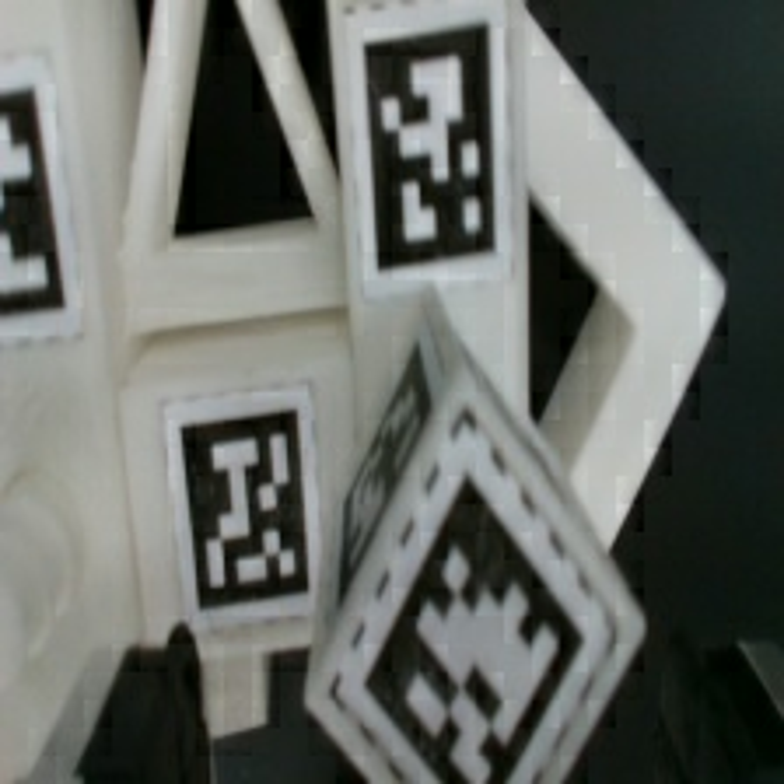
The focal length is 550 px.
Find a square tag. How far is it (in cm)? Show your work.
Position in the image: (239, 467)
Opposite edges: (177, 516), (316, 499)
Size in pixels = √((316 − 177)² + (516 − 499)²) = 140 px
Physical size ≈ 2.4 cm
Distance = focal length × physical size / size in pixels = 550 × 2.4 / 140 = 9.4 cm
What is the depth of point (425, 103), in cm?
8.8
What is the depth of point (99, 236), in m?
0.09
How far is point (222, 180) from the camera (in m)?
0.18
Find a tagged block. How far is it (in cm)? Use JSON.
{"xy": [474, 628], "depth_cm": 6.9}
